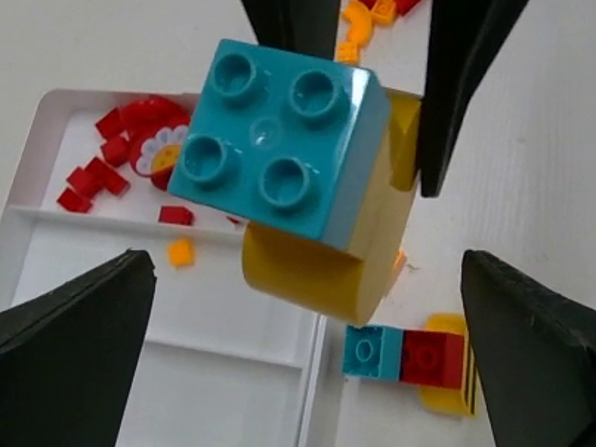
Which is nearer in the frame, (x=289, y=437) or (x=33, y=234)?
(x=289, y=437)

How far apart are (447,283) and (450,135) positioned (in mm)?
256

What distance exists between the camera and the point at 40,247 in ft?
1.565

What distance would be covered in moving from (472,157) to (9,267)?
365 mm

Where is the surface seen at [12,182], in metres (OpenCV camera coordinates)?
(-0.224, -0.032, 0.463)

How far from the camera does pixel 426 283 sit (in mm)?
394

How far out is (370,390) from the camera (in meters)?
0.386

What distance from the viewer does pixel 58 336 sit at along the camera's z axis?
0.104 metres

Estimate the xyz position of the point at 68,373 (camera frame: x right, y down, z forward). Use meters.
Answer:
(-0.042, 0.027, 0.108)

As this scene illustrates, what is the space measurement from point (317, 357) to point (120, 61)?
321 millimetres

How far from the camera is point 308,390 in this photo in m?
0.356

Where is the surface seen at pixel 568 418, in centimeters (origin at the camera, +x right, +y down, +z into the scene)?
(4.0, 2.9, 8.4)

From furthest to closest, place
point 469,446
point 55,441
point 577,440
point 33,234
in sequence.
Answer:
point 33,234 → point 469,446 → point 55,441 → point 577,440

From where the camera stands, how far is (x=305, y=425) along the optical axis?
349 mm

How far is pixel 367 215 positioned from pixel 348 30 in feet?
1.204

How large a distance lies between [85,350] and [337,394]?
11.72 inches

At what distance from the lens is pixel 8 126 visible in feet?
1.724

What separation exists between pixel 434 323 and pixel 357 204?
27.9 centimetres

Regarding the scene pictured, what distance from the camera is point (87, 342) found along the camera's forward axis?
116 mm

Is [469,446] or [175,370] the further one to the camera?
[175,370]

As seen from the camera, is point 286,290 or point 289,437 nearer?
point 286,290

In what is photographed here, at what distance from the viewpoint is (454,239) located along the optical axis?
396 mm

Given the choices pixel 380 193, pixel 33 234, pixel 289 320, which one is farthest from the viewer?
pixel 33 234
